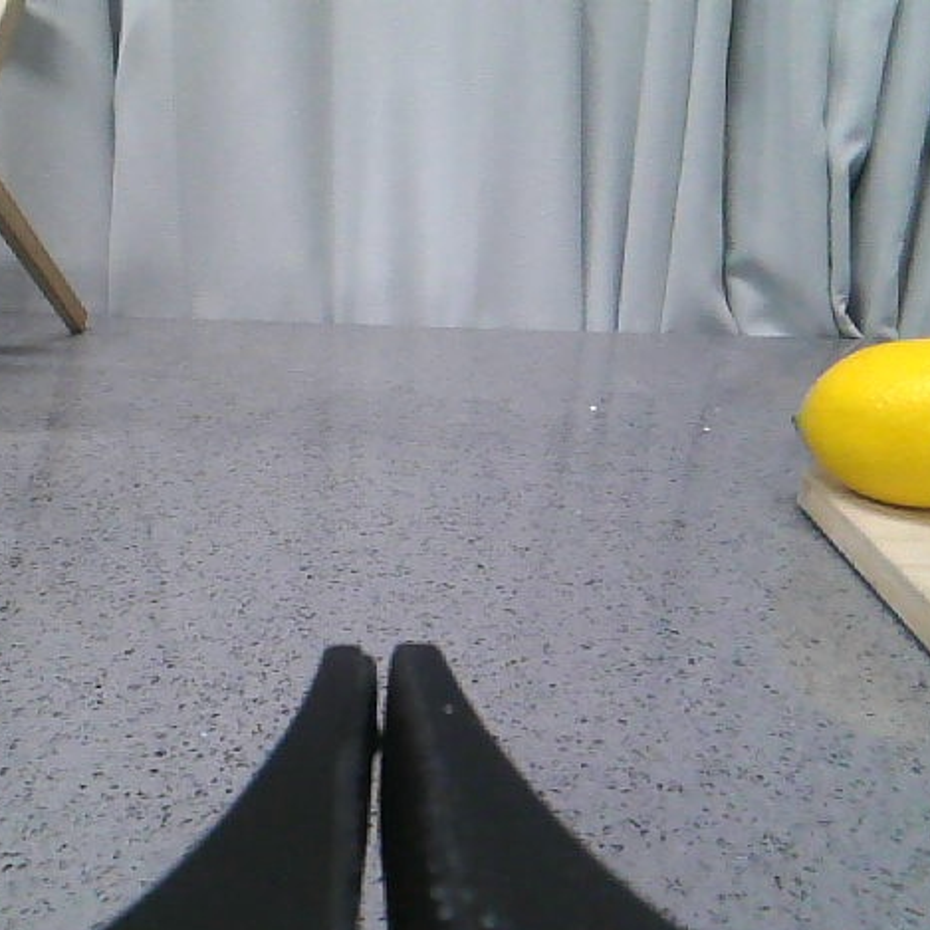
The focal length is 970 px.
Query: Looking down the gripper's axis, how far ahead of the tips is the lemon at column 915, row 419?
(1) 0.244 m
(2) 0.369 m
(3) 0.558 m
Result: (1)
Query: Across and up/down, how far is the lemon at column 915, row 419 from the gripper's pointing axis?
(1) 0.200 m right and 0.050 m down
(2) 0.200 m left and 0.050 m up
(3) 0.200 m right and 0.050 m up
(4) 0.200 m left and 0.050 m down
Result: (1)
